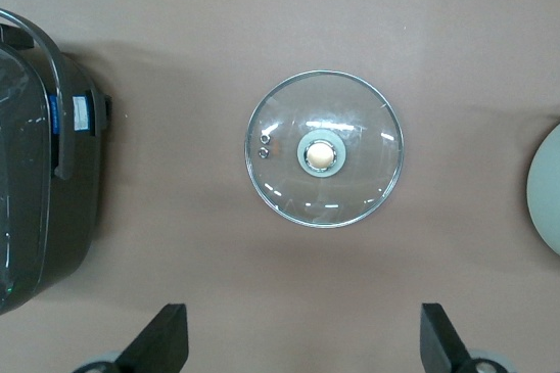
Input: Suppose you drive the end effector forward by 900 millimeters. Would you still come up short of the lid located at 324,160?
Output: no
